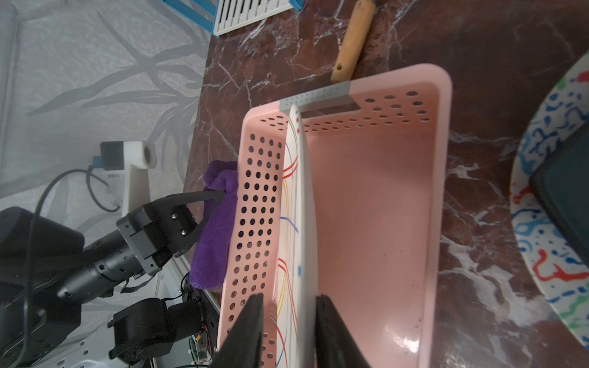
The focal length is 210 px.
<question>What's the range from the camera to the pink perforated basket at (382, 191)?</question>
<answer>around 0.215 meters</answer>
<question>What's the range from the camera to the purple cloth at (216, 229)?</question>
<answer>around 0.244 meters</answer>
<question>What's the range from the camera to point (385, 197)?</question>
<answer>around 0.213 meters</answer>
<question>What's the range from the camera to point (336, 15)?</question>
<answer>around 0.275 meters</answer>
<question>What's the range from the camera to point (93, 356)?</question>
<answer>around 0.312 meters</answer>
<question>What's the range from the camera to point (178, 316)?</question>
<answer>around 0.409 meters</answer>
